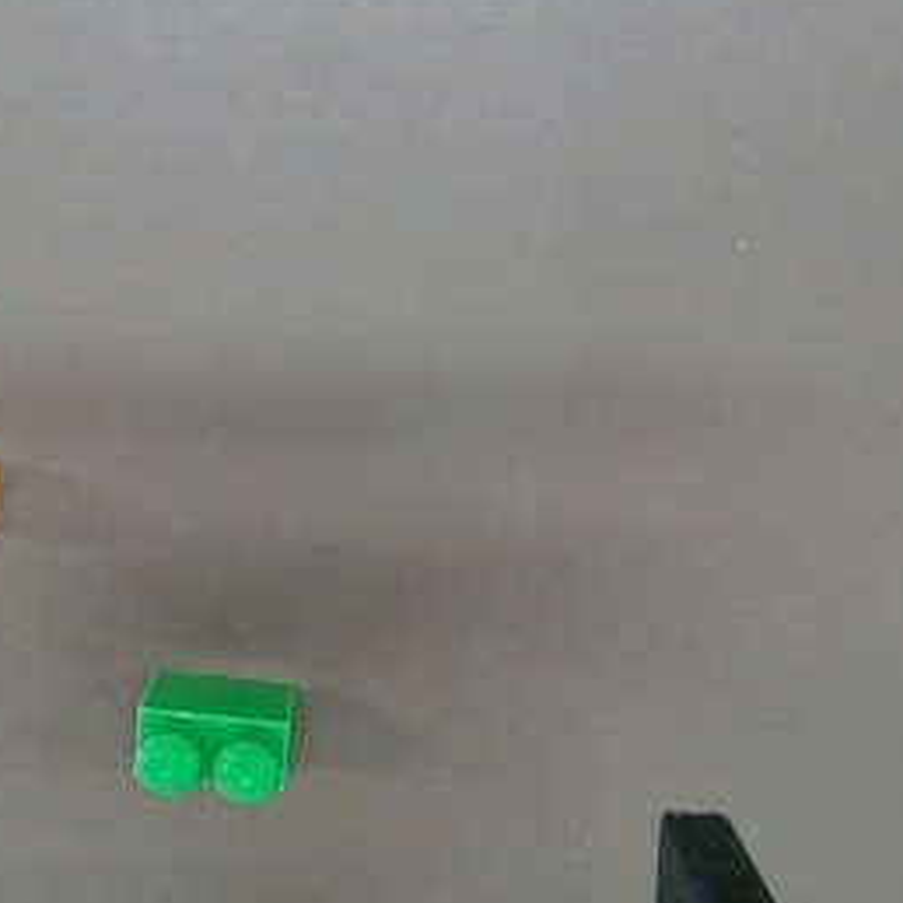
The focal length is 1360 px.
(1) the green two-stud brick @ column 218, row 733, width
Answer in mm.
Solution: 61
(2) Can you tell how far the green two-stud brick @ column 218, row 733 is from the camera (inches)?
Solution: 21.6
